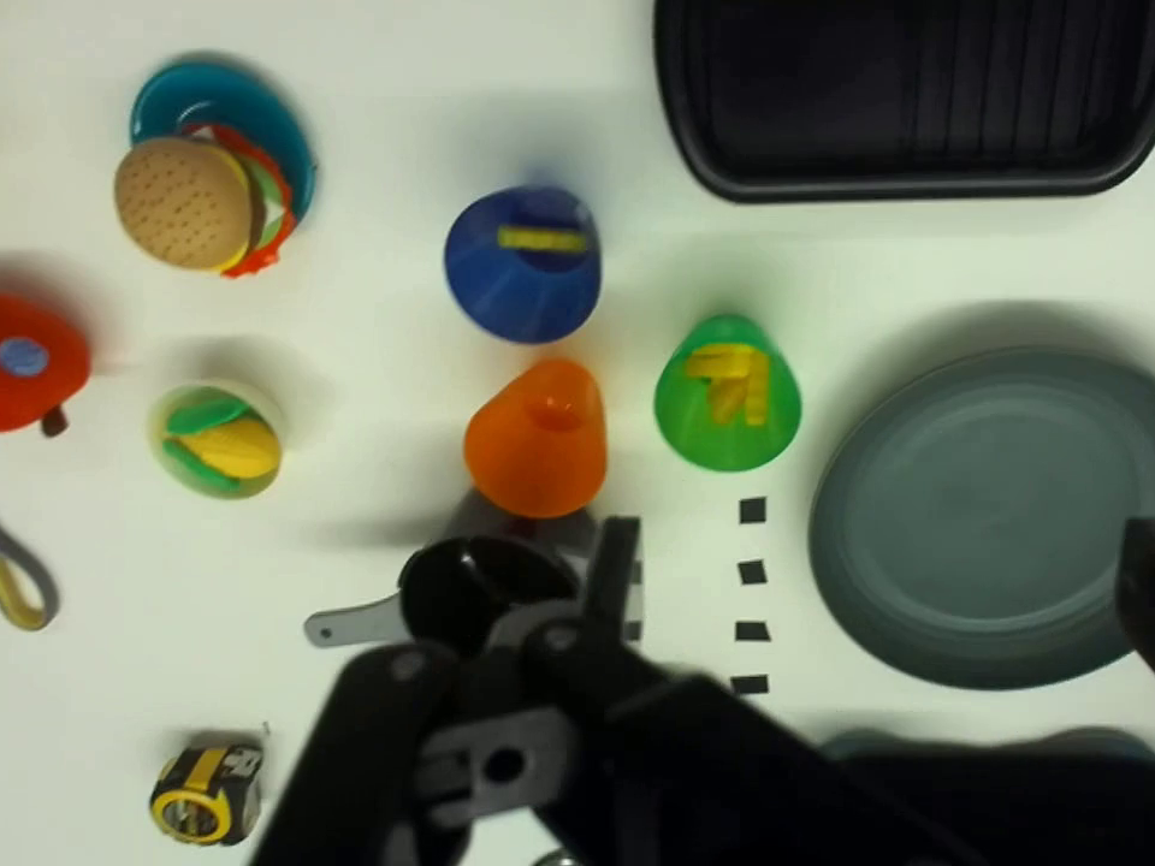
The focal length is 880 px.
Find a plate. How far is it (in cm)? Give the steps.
Pixel: (1001, 528)
Endpoints: (884, 662), (1137, 373)
Size in pixels = √((1137 - 884)² + (662 - 373)²) = 384 px
Real size ≈ 24.2 cm
Depth = focal length · real size / size in pixels = 880 · 24.2 / 384 = 55.5 cm
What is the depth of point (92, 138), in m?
0.483
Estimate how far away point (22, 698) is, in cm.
69.4
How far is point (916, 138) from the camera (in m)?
0.462
